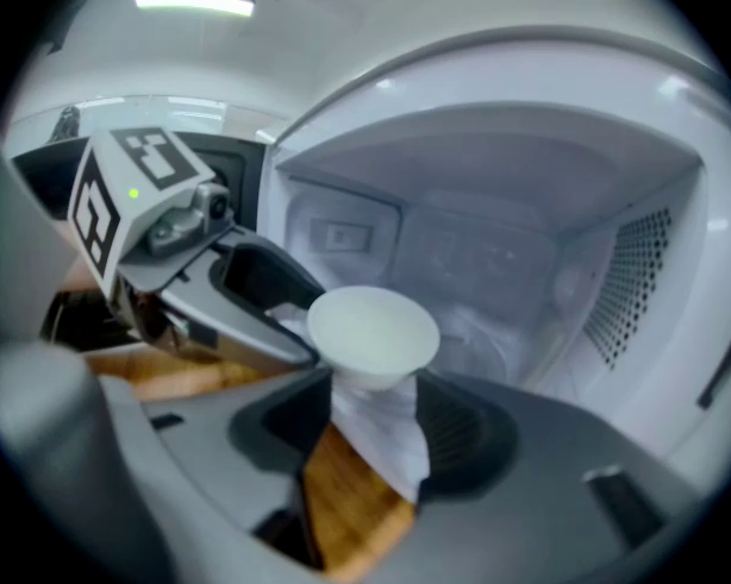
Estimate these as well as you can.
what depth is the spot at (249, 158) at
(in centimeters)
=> 15.0 centimeters
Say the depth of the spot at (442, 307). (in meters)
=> 0.308 meters
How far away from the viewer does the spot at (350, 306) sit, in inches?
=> 5.4 inches
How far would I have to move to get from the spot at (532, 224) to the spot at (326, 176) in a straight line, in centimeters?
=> 28.1 centimeters
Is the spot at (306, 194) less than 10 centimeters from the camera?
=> no
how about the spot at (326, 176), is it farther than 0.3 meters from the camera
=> no
